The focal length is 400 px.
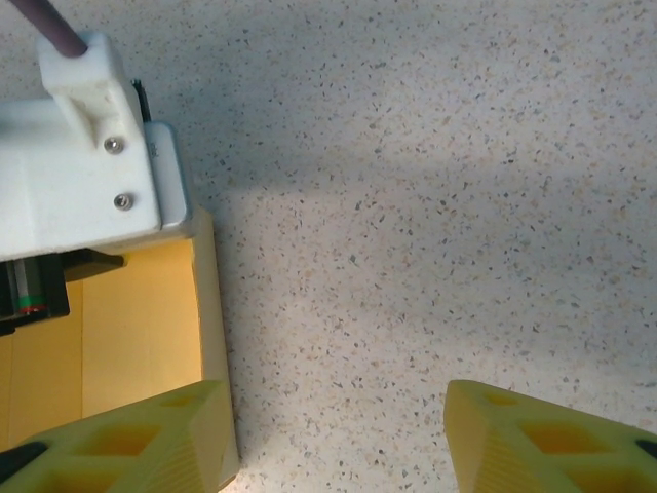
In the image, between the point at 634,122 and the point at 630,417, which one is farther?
the point at 634,122

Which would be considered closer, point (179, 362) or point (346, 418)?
point (346, 418)

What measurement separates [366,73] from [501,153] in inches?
3.93

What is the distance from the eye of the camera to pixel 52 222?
13.1 cm

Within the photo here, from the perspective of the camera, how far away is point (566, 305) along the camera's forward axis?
19.6 centimetres

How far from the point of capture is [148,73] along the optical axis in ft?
0.998

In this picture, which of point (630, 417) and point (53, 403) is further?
point (53, 403)

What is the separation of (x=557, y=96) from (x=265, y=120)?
177mm

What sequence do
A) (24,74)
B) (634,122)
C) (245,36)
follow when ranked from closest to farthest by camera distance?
(634,122) < (245,36) < (24,74)

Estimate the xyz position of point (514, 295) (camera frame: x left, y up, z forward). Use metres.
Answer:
(-0.094, -0.023, 0.203)

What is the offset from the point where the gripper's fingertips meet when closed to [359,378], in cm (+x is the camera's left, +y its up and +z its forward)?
(-1.4, -3.2, 11.7)

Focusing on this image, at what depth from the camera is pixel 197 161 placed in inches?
10.68

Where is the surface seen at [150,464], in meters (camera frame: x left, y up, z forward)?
(0.027, -0.032, 0.059)

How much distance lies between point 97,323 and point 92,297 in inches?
0.70

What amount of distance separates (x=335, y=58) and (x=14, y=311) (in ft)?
0.746

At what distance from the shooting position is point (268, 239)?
0.243m

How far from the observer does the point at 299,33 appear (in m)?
0.280

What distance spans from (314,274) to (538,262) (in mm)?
118

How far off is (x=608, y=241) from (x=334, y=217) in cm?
14.3

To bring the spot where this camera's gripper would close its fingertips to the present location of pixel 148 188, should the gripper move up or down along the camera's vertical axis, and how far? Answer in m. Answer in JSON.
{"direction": "up", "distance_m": 0.056}

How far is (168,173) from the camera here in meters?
0.142

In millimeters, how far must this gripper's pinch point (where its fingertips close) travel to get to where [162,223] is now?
88

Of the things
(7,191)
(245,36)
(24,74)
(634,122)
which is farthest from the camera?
(24,74)

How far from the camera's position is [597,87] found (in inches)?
8.68

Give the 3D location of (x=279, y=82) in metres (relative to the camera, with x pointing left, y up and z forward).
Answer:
(0.034, 0.114, 0.273)

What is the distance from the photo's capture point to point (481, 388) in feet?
0.274

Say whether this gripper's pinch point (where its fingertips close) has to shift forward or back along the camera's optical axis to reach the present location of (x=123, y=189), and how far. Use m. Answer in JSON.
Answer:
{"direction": "forward", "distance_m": 0.042}
